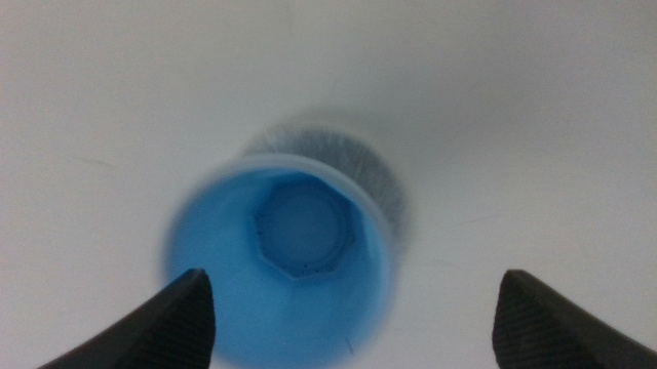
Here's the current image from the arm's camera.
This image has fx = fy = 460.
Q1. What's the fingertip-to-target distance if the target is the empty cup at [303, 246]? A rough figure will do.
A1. I estimate 9 centimeters.

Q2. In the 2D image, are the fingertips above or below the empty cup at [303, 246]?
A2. In the 2D image, the fingertips are below the empty cup at [303, 246].

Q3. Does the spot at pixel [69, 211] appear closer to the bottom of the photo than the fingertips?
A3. No.

